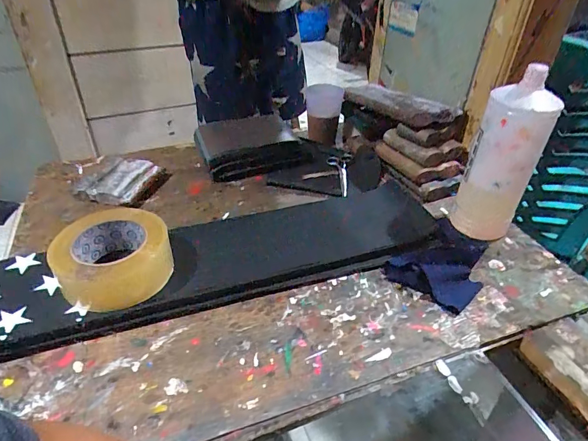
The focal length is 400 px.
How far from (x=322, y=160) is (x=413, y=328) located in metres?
0.37

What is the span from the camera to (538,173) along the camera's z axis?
2.703 feet

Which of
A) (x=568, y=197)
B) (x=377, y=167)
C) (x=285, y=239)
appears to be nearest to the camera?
(x=285, y=239)

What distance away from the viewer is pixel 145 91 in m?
1.26

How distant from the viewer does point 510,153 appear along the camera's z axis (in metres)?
0.50

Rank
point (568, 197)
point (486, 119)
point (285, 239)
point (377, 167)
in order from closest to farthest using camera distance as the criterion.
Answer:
point (486, 119) → point (285, 239) → point (377, 167) → point (568, 197)

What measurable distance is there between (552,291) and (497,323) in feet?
0.33

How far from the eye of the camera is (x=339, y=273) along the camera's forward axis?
52.0 centimetres

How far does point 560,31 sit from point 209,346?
68.0 centimetres

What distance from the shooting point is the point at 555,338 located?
45.2 cm

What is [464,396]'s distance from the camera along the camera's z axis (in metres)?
0.39

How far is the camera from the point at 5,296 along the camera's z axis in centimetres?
43.3

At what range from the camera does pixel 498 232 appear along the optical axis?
22.79 inches

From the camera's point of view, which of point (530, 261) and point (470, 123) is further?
point (470, 123)

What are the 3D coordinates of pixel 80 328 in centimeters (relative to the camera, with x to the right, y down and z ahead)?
(-22.7, 11.4, 42.2)

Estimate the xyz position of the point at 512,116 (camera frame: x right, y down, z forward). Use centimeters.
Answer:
(26.6, -12.7, 48.4)

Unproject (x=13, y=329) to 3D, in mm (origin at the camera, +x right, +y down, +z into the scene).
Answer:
(-289, 112, 408)

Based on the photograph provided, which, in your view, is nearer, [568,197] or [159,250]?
[159,250]

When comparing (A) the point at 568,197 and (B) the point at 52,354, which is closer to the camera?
(B) the point at 52,354

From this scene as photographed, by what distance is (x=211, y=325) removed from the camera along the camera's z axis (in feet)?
1.49

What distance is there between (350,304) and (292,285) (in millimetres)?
75

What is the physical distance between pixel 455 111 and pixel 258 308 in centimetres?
44.6

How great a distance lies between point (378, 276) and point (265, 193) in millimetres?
244
